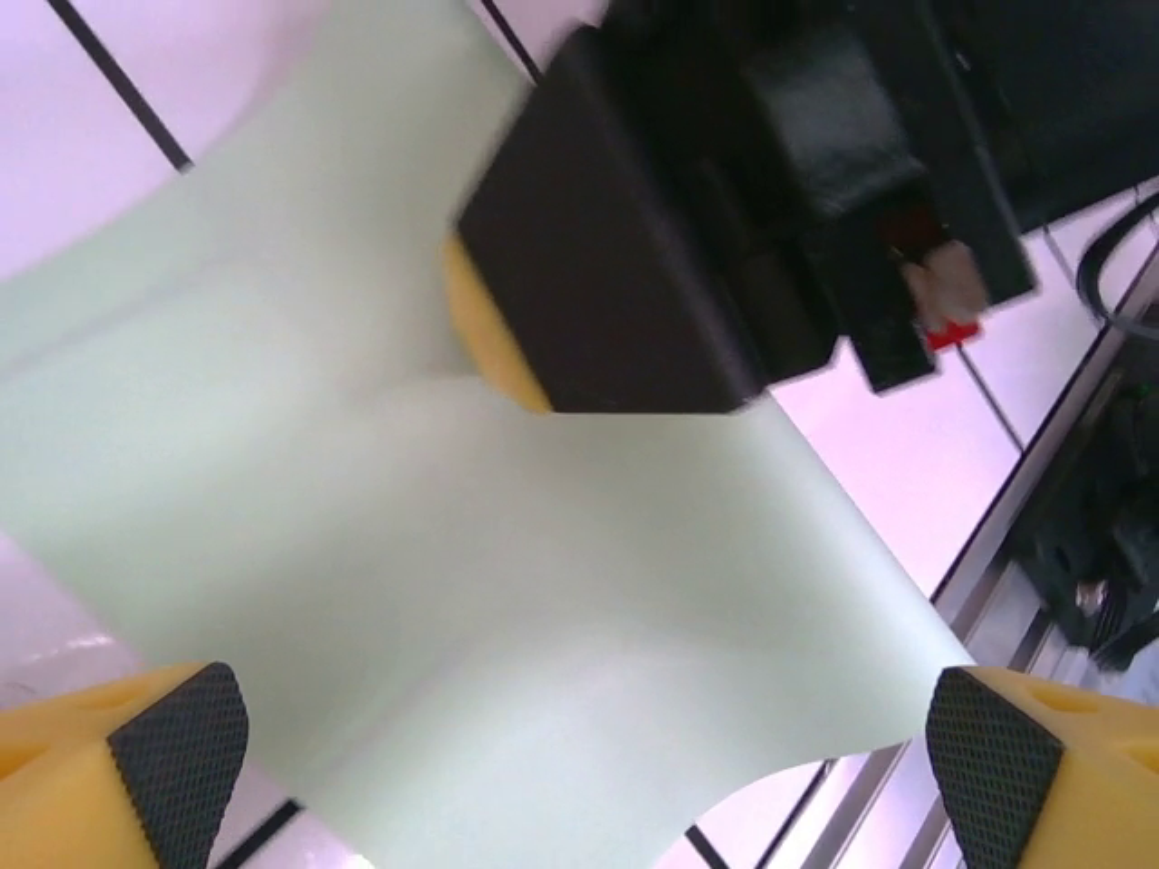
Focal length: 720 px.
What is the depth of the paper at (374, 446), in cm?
17.0
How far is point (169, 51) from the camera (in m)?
0.160
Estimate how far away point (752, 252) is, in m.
0.103
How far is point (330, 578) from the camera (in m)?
0.154
